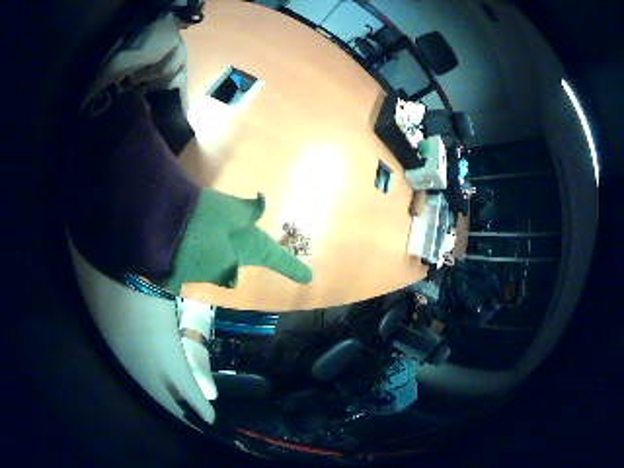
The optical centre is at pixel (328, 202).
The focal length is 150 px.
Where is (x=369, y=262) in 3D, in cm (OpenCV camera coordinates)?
(20.8, 30.6, 65.7)

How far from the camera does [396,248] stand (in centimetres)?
79.2

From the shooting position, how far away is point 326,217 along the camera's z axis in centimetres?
54.0

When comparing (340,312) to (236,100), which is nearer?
(236,100)

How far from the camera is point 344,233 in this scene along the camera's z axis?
58.1 cm

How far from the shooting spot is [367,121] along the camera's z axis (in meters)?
0.698

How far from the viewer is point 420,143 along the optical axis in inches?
27.48

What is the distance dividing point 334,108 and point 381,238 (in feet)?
2.213

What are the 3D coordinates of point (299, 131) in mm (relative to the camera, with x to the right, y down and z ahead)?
(-100, -247, 491)

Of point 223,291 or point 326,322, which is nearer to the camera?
point 223,291

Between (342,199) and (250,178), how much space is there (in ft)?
1.143

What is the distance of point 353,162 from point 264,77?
1.689 ft

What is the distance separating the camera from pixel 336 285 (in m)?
0.548

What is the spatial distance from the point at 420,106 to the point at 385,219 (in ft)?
2.502

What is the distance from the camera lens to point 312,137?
0.521 metres

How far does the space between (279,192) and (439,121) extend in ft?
6.637

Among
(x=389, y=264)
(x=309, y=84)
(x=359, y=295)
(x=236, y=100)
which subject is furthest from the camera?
(x=389, y=264)

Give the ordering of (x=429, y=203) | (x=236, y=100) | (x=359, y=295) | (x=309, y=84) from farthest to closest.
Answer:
(x=429, y=203) → (x=359, y=295) → (x=309, y=84) → (x=236, y=100)

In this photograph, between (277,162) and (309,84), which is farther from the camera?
(309,84)

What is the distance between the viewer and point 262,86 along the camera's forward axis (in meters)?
0.412

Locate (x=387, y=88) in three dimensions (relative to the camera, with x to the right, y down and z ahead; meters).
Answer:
(0.927, -1.711, 1.775)

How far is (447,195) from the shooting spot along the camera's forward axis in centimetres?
80.8

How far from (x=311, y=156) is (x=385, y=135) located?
1.474ft
